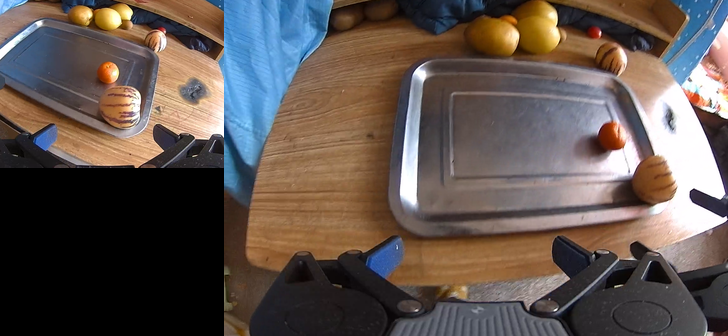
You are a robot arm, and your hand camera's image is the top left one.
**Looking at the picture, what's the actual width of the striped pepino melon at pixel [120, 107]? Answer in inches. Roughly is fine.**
about 2 in

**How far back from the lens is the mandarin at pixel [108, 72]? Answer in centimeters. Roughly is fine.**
about 22 cm

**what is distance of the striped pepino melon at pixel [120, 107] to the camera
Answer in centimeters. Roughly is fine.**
about 16 cm

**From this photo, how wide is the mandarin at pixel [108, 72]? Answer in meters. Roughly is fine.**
about 0.03 m

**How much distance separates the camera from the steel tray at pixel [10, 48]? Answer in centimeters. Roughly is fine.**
about 26 cm

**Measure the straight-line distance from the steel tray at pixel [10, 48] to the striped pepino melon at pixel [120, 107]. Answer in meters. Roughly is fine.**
about 0.26 m

